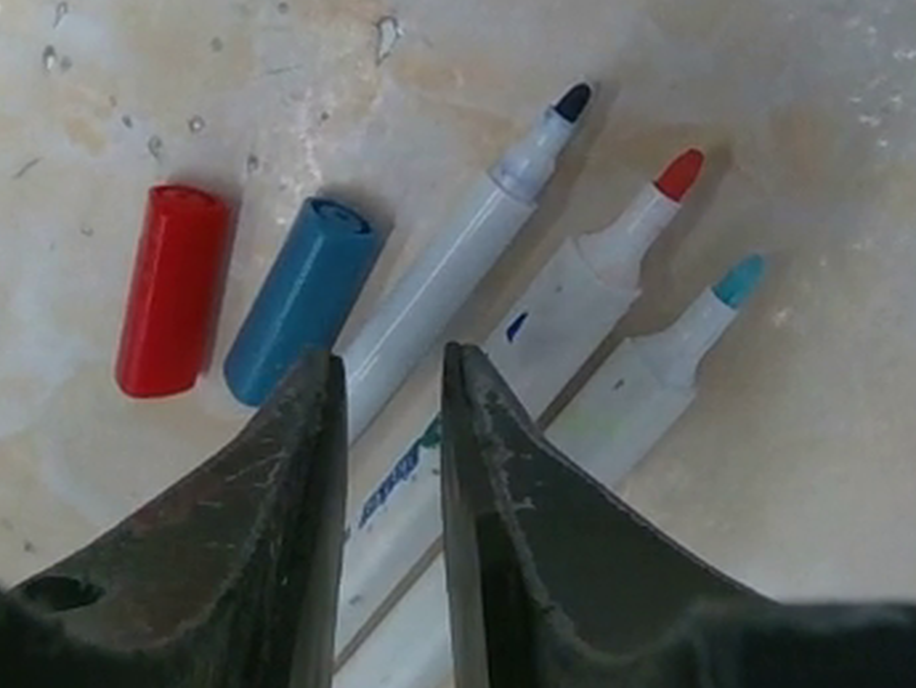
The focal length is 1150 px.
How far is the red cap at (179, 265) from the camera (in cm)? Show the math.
Physical span ≈ 3.2 cm
Opposite edges: (155, 398), (193, 189)
Apparent span = √((193 − 155)² + (398 − 189)²) = 212 px
Distance from the camera = focal length × physical span ÷ apparent span = 1150 × 3.2 ÷ 212 = 17.4 cm
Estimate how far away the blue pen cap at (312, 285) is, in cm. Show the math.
Physical span ≈ 3.3 cm
Opposite edges: (251, 405), (352, 209)
Apparent span = √((352 − 251)² + (405 − 209)²) = 220 px
Distance from the camera = focal length × physical span ÷ apparent span = 1150 × 3.3 ÷ 220 = 17.2 cm
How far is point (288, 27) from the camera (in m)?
0.16
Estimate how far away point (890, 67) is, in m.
0.15
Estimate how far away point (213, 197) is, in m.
0.17
